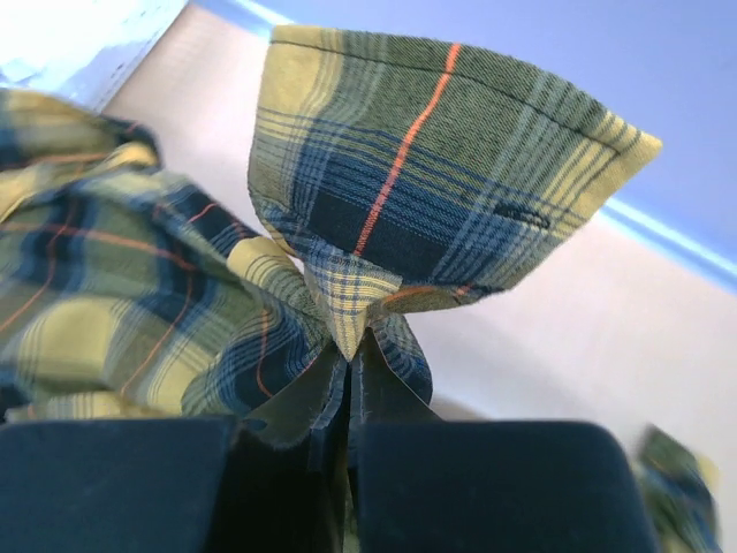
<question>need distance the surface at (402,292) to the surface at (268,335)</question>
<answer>93mm</answer>
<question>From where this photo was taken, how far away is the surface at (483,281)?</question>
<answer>105mm</answer>
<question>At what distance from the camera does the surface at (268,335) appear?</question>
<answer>185mm</answer>
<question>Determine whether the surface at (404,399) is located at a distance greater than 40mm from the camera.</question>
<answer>yes</answer>
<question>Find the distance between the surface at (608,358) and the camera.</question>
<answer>426mm</answer>
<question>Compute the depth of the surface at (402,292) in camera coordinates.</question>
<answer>108mm</answer>
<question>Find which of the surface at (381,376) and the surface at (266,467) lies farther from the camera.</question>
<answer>the surface at (381,376)</answer>
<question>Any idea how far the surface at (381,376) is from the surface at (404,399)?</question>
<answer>14mm</answer>
